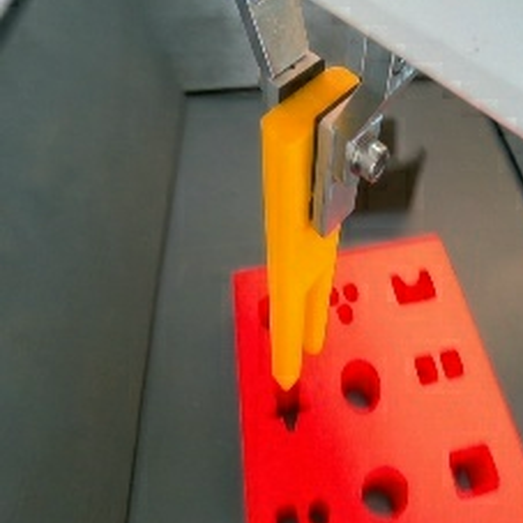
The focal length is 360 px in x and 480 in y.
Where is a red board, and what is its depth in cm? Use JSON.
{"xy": [397, 441], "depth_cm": 29.9}
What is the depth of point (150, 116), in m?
0.513
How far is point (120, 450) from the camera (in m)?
0.330
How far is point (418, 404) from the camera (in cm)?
31.2
